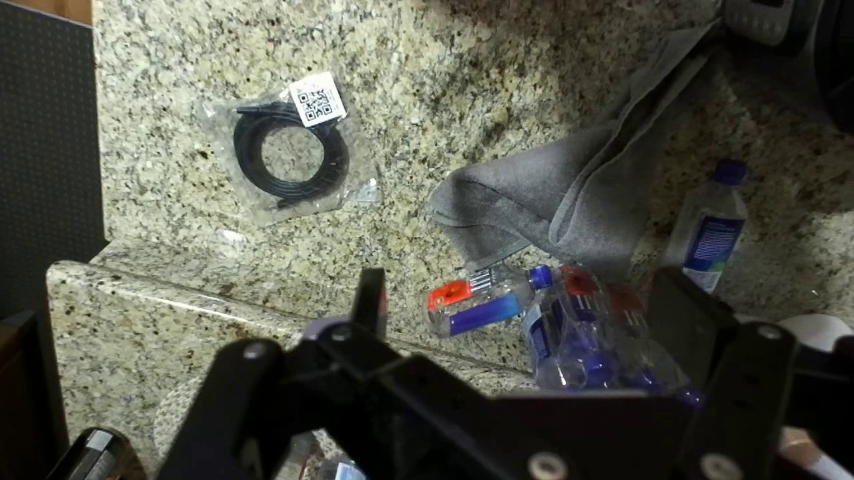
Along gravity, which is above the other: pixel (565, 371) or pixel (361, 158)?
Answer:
pixel (565, 371)
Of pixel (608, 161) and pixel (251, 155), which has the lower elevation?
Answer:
pixel (251, 155)
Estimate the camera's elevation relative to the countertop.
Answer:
about 577 millimeters
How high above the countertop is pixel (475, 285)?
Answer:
about 40 millimeters
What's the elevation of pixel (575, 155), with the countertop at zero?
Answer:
about 60 millimeters
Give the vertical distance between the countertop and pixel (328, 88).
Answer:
about 17 millimeters
